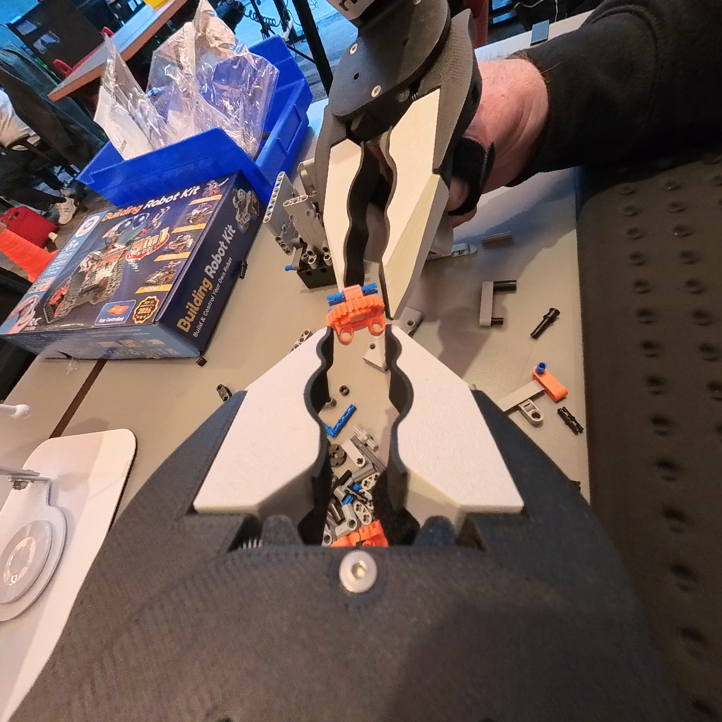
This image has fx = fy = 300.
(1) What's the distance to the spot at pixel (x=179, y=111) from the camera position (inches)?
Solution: 15.9
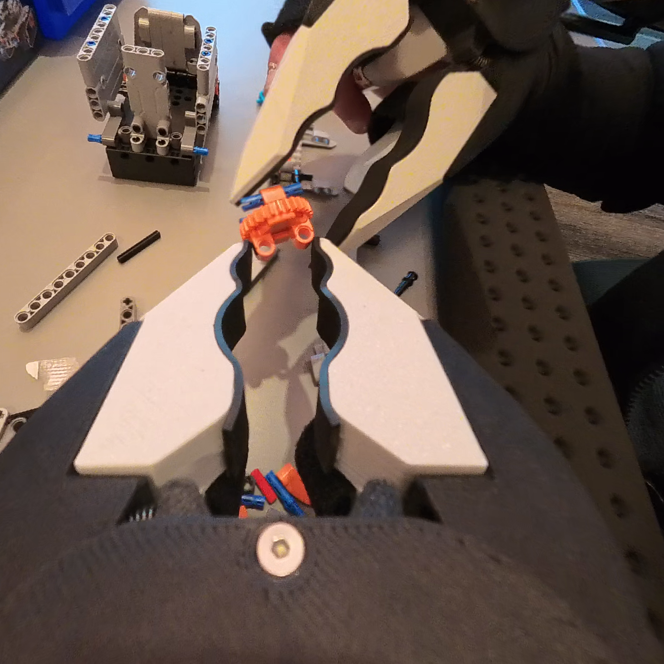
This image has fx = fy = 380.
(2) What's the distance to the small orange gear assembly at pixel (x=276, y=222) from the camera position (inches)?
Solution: 5.2
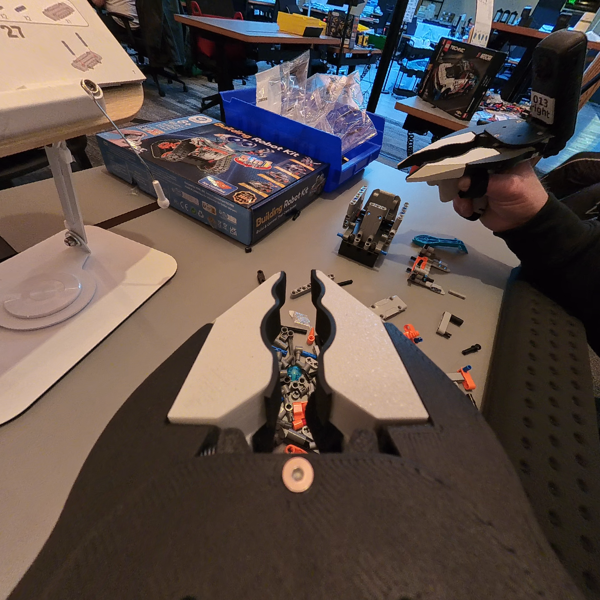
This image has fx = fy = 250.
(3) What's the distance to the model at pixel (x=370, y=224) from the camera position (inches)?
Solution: 13.8
